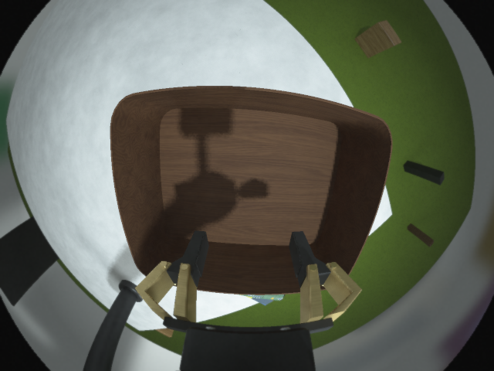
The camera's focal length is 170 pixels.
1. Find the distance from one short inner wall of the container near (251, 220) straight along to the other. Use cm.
30.5
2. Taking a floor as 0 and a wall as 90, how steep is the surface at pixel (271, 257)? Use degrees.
90
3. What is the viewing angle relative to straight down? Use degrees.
17
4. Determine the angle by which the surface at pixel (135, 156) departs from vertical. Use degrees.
0
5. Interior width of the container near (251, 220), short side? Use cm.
23.5
